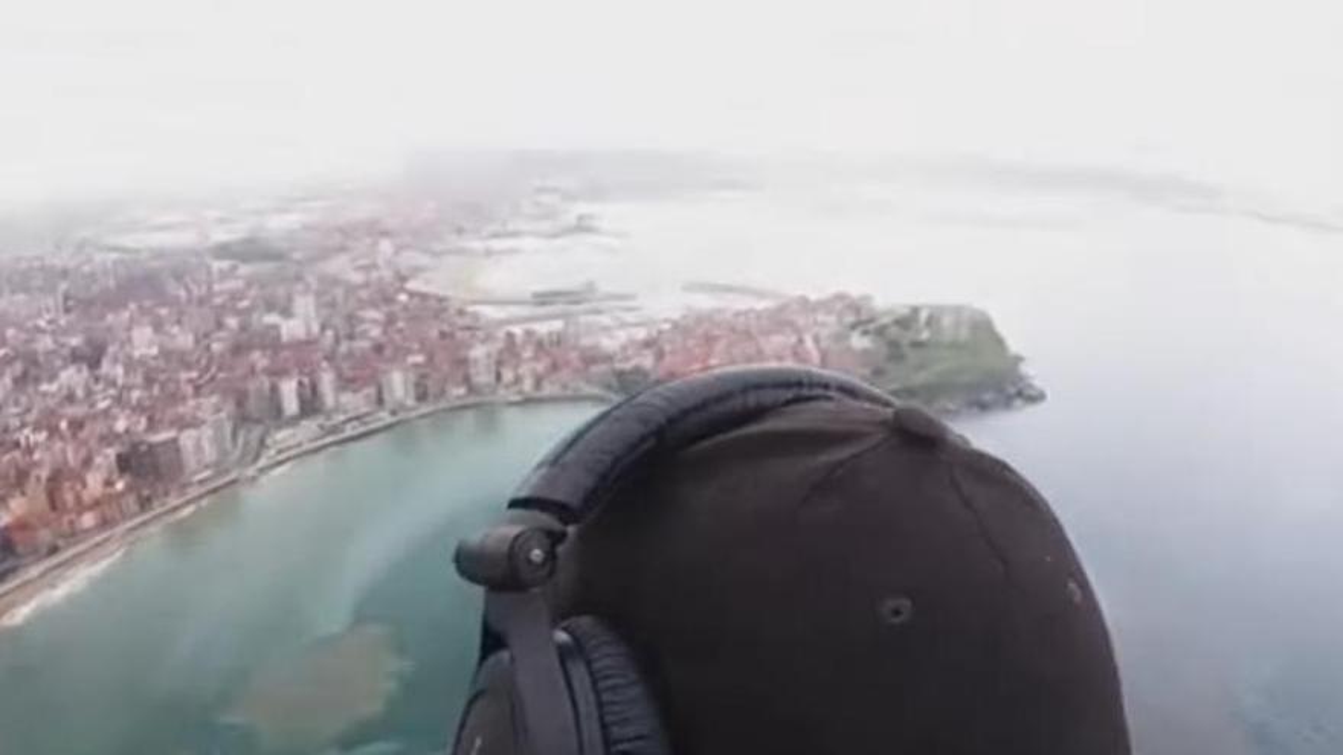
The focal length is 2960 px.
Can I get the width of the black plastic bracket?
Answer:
2.4 centimetres
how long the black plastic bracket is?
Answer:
3.9 centimetres
